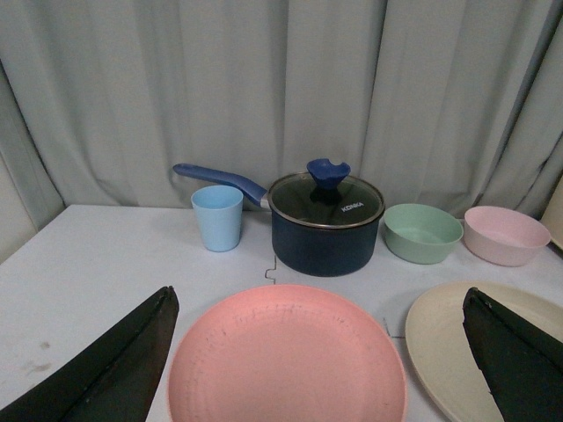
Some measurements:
Q: What move in the plane perpendicular to the gripper's axis makes the tool tip face the pink plate seen at (282, 352) head-on? Report lengths in meters.
A: The offset is 0.007 m left and 0.255 m down.
Q: Say whether the arm needs to shift left or right to align with the blue cup.
A: I'm going with left.
Q: How much farther forward along the gripper's axis is the pink plate seen at (282, 352) than the fingertips? Report lengths in meters.
A: About 0.183 m.
